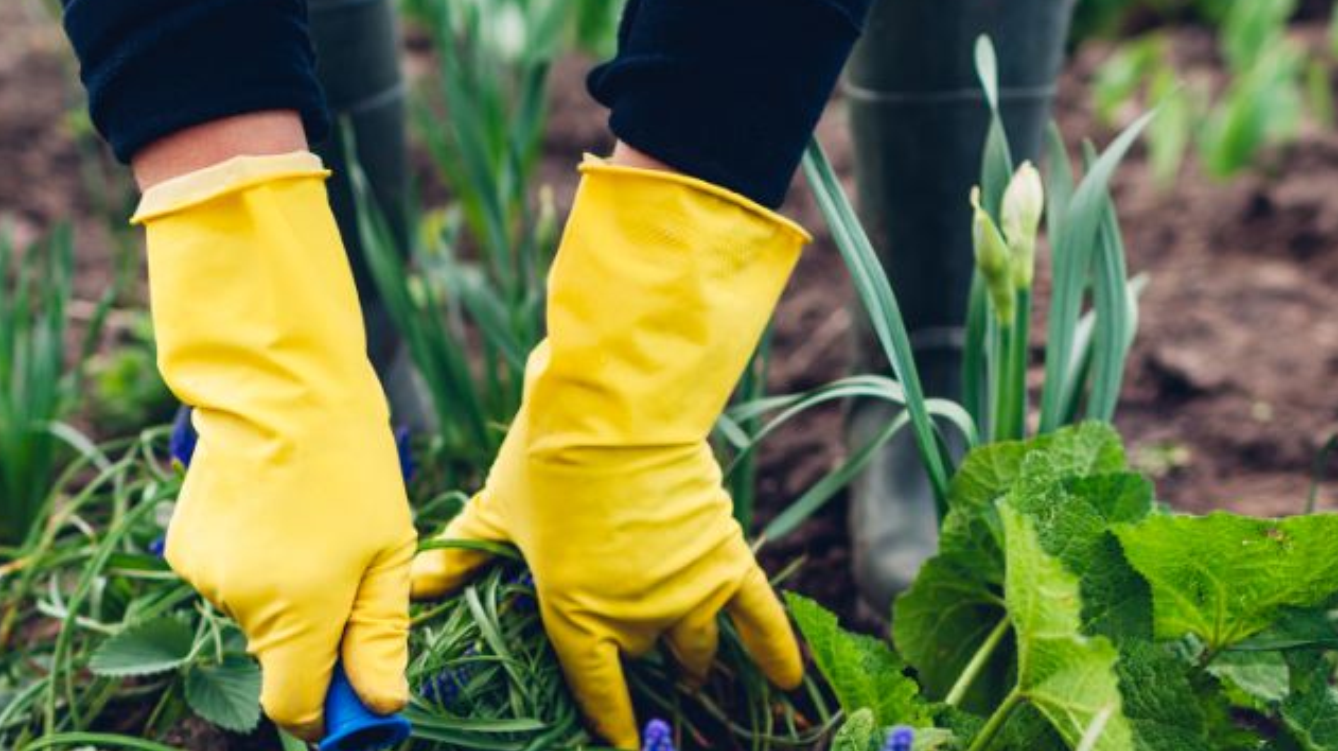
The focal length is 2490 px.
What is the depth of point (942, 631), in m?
1.055
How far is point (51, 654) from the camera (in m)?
1.207
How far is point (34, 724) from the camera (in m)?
1.180
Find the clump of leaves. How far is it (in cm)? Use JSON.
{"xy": [1129, 658], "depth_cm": 97.3}
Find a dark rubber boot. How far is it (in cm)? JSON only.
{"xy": [934, 187], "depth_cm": 126.2}
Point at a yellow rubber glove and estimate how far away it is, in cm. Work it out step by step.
Pixel: (637, 440)
Edge pixels: (603, 735), (669, 175)
Size in pixels = sqrt((669 - 603)**2 + (735 - 175)**2) = 564 px
Actual size ~ 23.5 cm
Distance from the camera = focal length * actual size / size in pixels = 2490 * 23.5 / 564 = 103.8 cm
